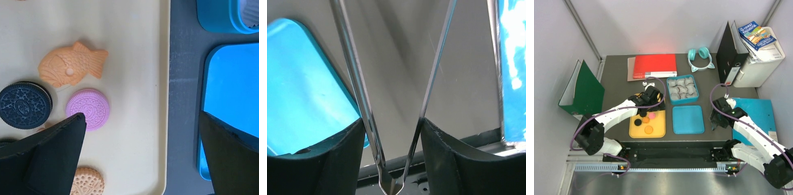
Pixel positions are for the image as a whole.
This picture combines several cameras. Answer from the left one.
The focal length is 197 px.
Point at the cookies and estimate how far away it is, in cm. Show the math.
Pixel: (72, 66)
Edge pixels: (39, 73), (107, 54)
Size in the image = √((107 − 39)² + (73 − 54)²) = 71 px
Actual size ≈ 6.3 cm
Depth = focal length × actual size ÷ size in the image = 197 × 6.3 ÷ 71 = 17.5 cm
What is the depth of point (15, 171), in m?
0.069
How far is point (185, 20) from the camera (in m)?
0.206
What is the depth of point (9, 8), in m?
0.164
